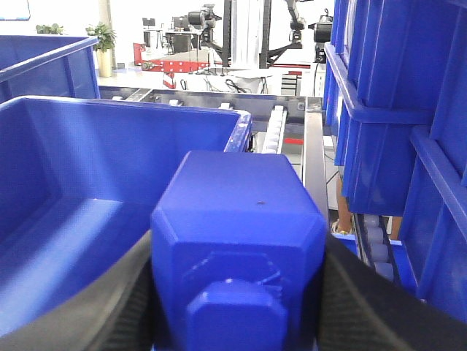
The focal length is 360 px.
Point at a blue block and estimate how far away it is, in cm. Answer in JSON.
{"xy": [238, 248], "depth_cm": 8.0}
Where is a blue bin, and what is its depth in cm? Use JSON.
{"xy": [66, 182], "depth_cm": 59.2}
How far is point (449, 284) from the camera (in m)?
0.360
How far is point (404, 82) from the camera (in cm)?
45.9
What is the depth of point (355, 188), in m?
0.538
